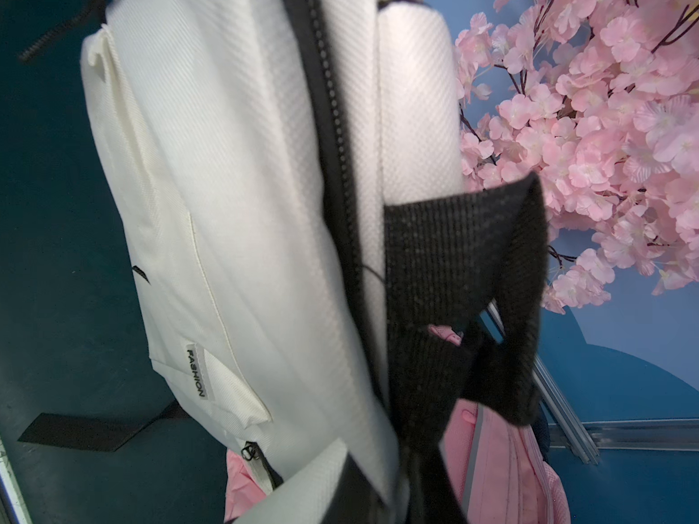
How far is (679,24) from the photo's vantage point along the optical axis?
212 millimetres

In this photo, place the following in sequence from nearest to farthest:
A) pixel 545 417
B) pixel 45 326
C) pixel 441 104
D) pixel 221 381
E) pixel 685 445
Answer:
pixel 441 104 → pixel 221 381 → pixel 45 326 → pixel 685 445 → pixel 545 417

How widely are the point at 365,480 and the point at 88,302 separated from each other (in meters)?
0.466

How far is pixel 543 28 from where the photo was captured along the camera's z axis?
11.35 inches

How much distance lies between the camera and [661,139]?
0.754 ft

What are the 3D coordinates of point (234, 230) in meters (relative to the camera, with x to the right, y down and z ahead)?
(-0.025, -0.007, 0.070)

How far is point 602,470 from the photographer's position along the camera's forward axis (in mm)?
522

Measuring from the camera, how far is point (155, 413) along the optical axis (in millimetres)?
393

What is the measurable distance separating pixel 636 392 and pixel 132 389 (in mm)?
799

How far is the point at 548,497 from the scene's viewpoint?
0.373 m

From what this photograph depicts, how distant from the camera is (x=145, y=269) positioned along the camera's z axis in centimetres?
24.3

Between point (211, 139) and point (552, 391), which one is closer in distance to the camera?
point (211, 139)

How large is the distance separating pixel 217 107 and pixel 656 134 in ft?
1.137

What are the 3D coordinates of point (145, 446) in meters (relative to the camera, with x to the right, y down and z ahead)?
(-0.233, 0.197, 0.378)

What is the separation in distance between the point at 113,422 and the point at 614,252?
573 mm

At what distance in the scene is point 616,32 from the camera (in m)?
0.249

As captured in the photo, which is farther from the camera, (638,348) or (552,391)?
(552,391)

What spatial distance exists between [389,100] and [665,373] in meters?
0.707

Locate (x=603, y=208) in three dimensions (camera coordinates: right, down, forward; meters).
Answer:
(0.261, -0.052, 0.283)

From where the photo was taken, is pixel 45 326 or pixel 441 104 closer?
pixel 441 104

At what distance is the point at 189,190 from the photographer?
0.247 ft

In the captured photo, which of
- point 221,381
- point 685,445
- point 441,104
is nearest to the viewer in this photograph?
point 441,104

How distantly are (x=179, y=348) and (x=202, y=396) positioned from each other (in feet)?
0.128
